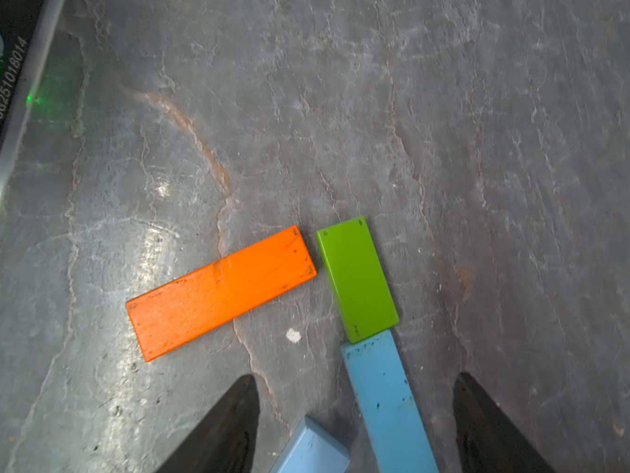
Prompt: How big is the gap between the gripper tips and the green block? (Unit: inches)
Response: 3.2 inches.

